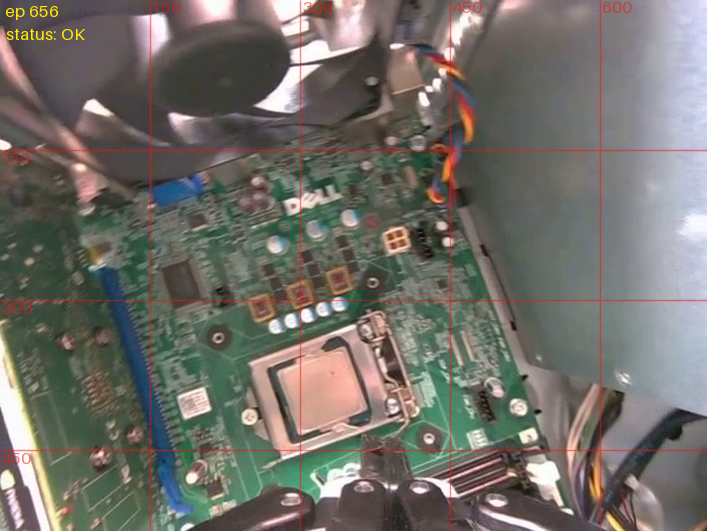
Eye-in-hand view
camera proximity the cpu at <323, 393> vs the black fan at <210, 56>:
black fan
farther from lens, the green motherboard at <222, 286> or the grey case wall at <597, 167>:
green motherboard
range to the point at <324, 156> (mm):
210
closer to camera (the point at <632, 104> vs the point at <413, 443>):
point at <632, 104>
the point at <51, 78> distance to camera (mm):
99
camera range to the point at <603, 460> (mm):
202
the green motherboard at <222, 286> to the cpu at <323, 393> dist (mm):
67
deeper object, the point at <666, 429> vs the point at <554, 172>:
point at <666, 429>
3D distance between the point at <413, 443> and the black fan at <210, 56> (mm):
173
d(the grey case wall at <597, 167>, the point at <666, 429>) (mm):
153
